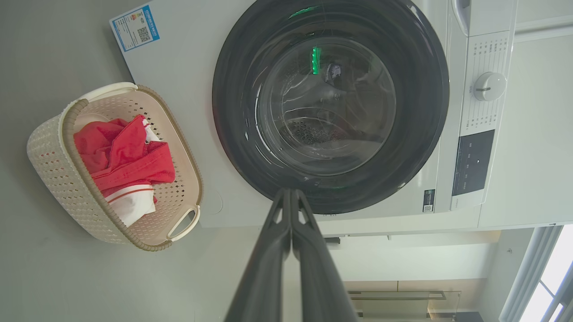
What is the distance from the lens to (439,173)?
43.0 centimetres

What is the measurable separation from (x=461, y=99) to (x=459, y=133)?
64 mm

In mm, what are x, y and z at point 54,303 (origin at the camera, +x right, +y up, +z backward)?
(-388, -251, -336)

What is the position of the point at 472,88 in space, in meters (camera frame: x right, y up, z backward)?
(0.306, 0.109, -0.350)

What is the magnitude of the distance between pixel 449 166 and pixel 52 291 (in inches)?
29.21

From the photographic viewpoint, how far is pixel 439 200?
0.456 meters

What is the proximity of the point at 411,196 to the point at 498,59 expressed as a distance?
0.280 meters

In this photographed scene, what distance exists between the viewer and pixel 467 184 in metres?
0.434

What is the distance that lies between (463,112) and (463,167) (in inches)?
4.53

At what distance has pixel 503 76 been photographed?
0.335 meters

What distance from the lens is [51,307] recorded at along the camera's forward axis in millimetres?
330

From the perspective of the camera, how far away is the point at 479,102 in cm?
36.0

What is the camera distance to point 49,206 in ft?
1.138

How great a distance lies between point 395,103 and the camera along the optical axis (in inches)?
15.85

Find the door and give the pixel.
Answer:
(416, 112)
